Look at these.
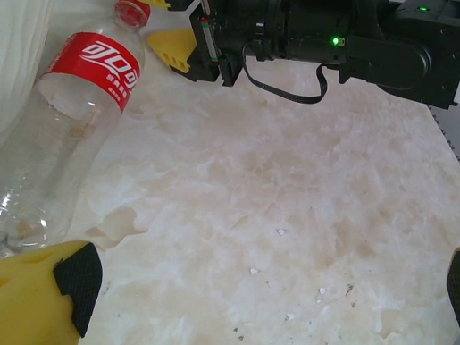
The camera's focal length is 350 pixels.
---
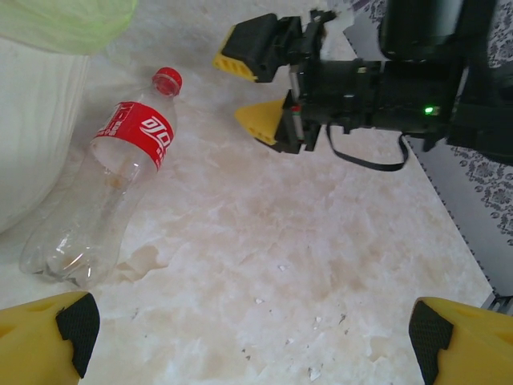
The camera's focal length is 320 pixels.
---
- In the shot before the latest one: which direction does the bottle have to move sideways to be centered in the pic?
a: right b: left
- a
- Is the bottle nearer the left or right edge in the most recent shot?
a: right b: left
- b
